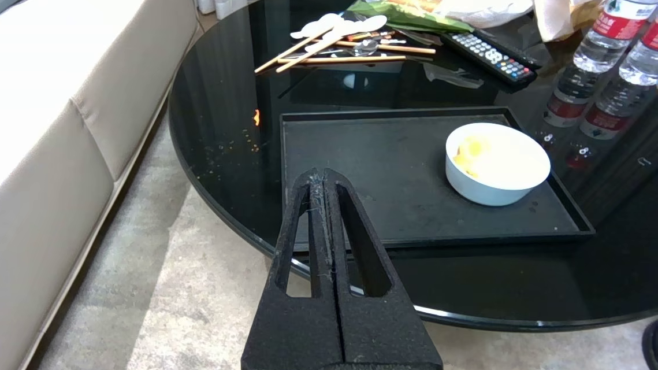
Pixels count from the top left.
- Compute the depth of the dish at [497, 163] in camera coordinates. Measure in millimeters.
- 512 mm
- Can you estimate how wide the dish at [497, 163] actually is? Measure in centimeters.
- 12.4 cm
